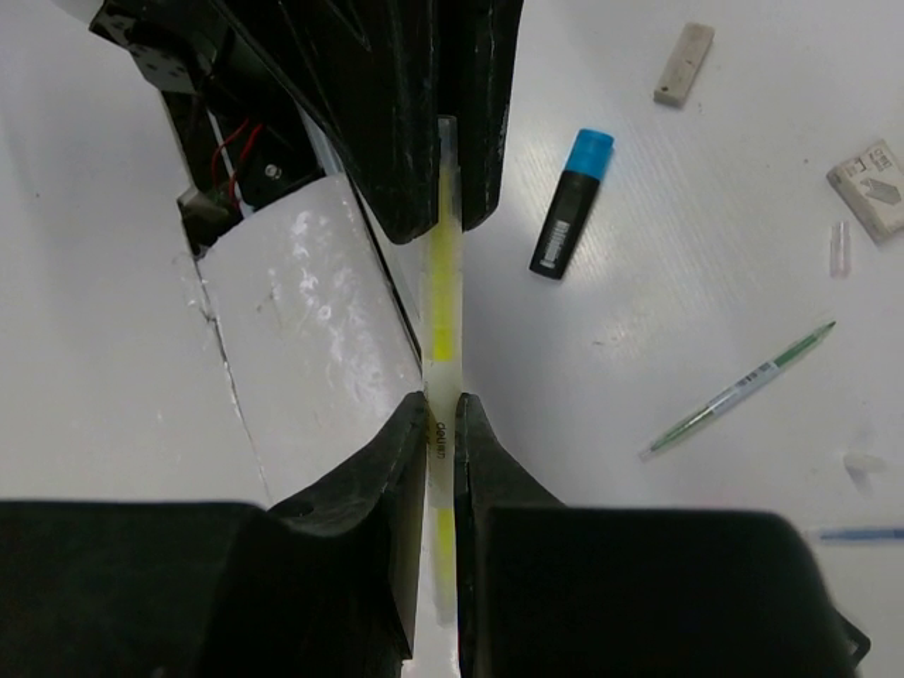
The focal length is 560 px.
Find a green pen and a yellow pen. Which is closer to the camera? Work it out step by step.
Green pen: pixel (740, 389), depth ≈ 35.1 cm
Yellow pen: pixel (444, 304), depth ≈ 12.8 cm
Depths: 12.8 < 35.1
Answer: yellow pen
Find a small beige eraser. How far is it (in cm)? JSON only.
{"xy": [684, 64], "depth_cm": 37.4}
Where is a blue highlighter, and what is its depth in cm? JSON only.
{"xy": [572, 205], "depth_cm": 37.7}
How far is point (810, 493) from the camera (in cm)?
33.5
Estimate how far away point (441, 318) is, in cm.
13.0
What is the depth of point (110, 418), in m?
0.46
